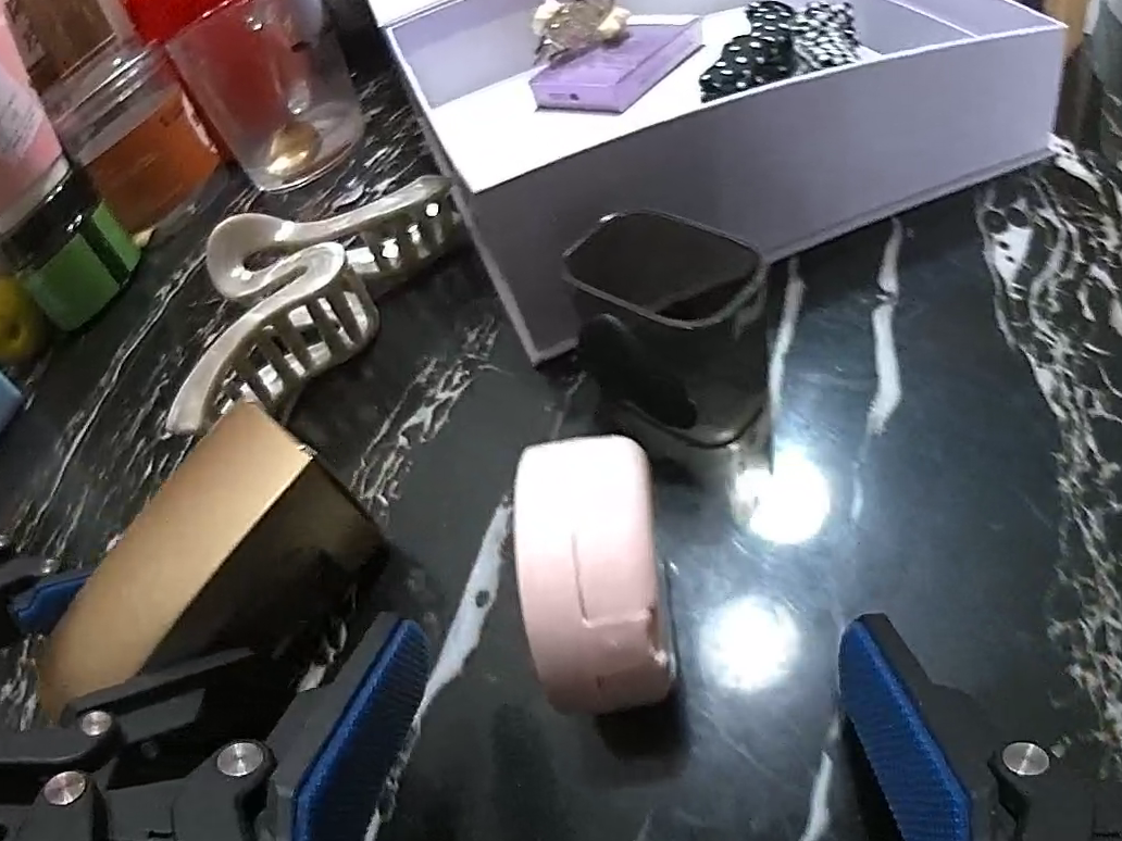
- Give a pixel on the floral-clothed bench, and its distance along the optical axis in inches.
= Not in this picture
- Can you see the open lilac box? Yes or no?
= Yes
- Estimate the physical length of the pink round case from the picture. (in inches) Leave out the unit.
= 1.9
